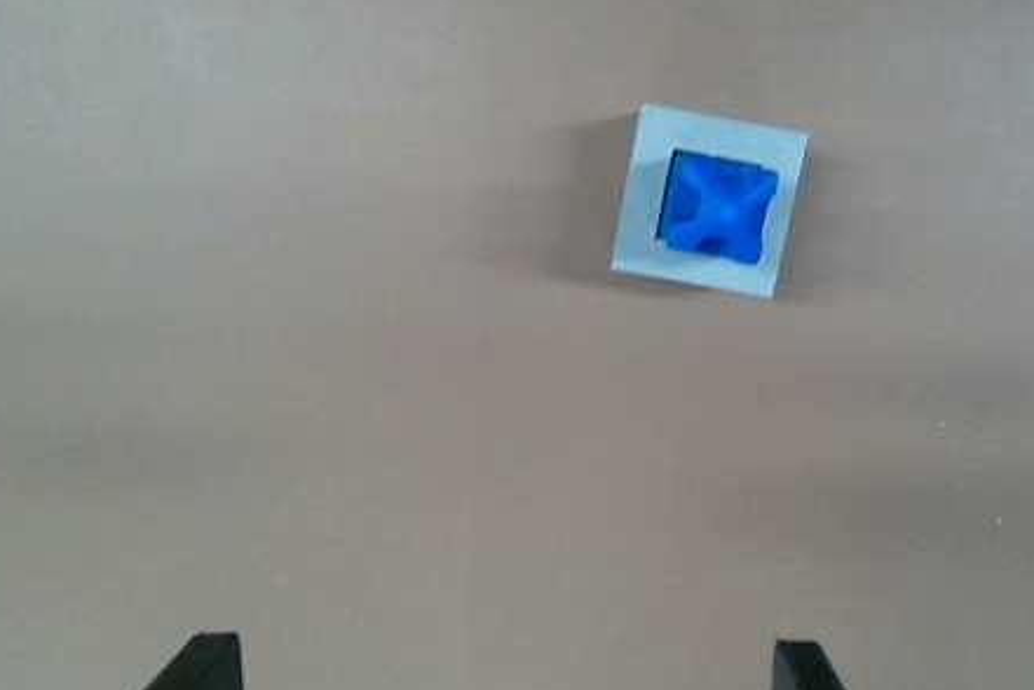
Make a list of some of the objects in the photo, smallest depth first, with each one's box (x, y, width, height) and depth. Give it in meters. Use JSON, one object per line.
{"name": "blue plastic block", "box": [612, 103, 195, 195], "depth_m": 0.473}
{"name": "light blue square box", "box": [612, 103, 197, 195], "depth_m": 0.483}

